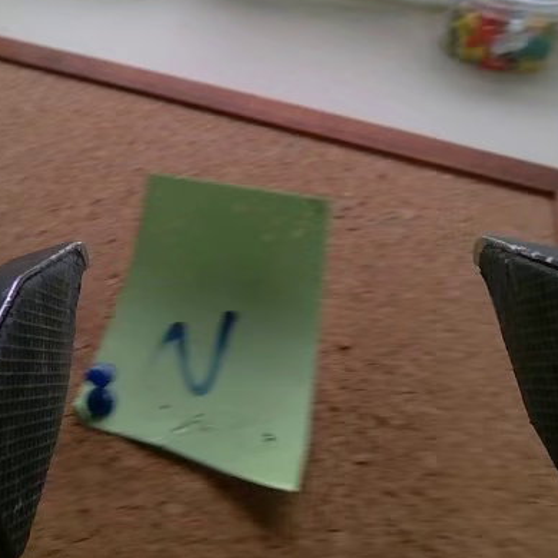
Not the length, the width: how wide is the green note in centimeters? 5.3 centimetres
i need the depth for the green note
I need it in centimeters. 14.5 centimetres
